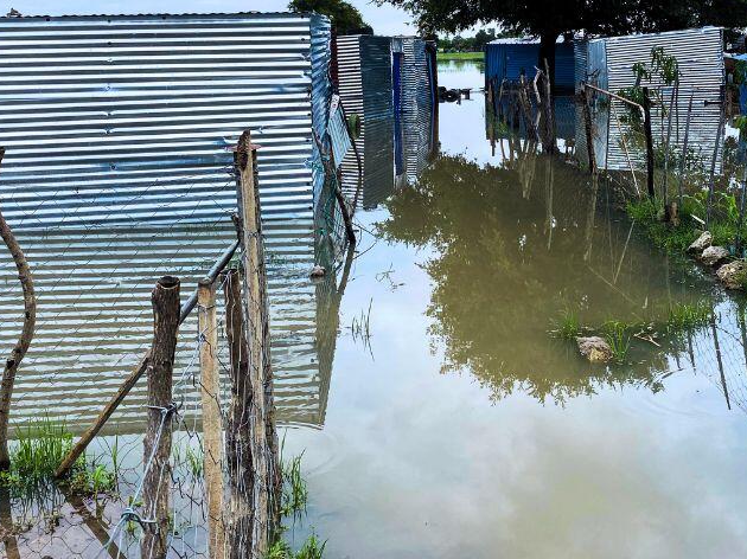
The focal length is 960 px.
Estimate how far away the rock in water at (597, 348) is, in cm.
721.7
